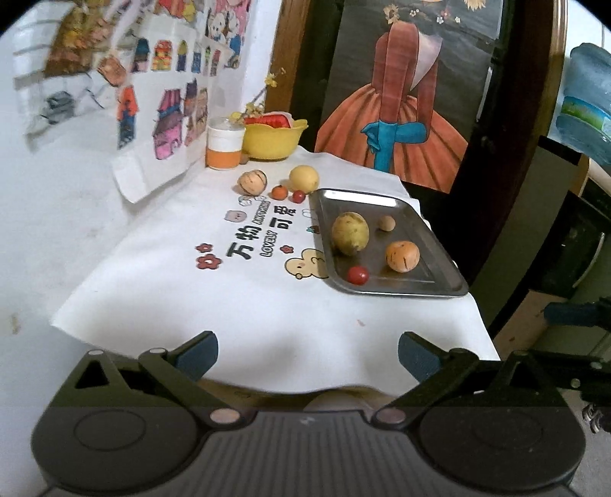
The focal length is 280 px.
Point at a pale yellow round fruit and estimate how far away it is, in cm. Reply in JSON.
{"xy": [304, 178], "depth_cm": 50.6}
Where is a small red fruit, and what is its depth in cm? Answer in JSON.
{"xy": [357, 275], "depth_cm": 32.7}
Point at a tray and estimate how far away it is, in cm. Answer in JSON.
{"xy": [435, 276], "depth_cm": 37.9}
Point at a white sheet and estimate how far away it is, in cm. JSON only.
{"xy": [287, 333], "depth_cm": 25.7}
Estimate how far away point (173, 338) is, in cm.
22.5
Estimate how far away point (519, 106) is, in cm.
70.6
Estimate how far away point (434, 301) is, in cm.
33.4
